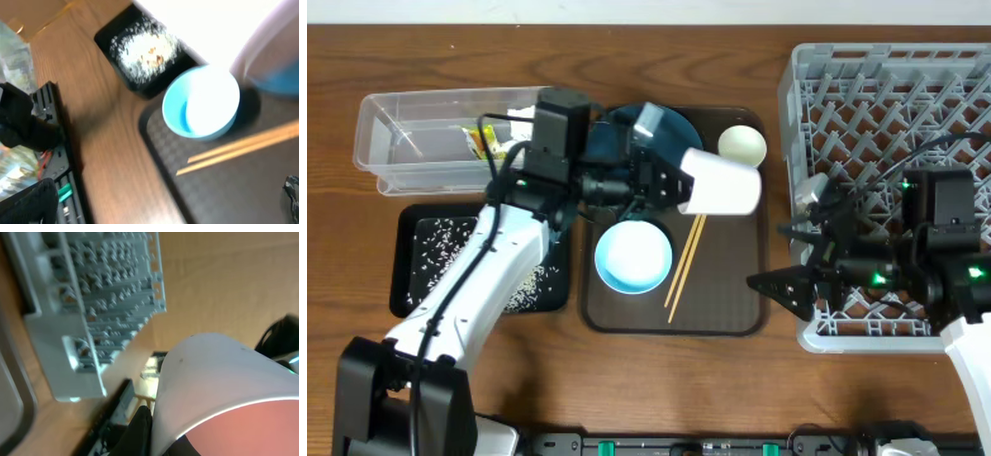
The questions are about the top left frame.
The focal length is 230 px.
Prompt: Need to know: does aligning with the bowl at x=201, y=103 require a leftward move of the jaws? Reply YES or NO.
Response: NO

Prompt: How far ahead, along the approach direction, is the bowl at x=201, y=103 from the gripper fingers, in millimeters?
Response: 289 millimeters

